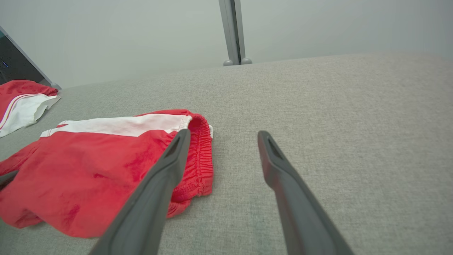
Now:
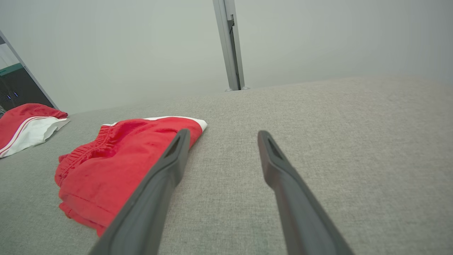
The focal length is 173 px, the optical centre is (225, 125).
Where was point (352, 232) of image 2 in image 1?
[347, 235]
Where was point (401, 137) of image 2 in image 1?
[410, 132]
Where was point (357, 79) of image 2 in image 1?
[370, 56]
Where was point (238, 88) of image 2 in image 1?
[238, 59]
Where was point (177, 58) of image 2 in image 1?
[171, 24]
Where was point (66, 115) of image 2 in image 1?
[56, 91]
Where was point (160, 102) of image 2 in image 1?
[153, 78]
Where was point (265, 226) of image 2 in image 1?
[260, 225]
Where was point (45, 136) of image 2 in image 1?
[35, 116]
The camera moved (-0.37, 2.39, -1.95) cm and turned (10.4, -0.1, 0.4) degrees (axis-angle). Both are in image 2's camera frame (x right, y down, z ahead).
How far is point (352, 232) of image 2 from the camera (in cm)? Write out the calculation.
Match in image 1: (347, 235)
Lens distortion: too large to triangulate
Depth: about 13.5 cm
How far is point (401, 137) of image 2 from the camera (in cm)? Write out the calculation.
Match in image 1: (410, 132)
Lens distortion: too large to triangulate
Depth: about 19.9 cm
